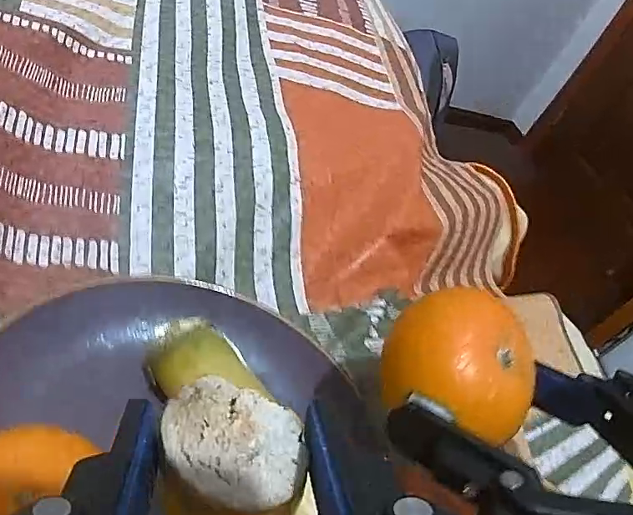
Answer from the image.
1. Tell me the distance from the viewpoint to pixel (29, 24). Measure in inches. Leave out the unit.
10.2
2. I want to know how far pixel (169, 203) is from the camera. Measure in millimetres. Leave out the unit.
280
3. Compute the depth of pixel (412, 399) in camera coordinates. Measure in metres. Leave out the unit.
0.161
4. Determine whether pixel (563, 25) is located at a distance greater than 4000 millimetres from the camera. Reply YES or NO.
NO
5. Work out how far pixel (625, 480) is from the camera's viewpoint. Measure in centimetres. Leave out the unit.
31.1
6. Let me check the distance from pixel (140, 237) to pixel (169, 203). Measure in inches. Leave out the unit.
1.1
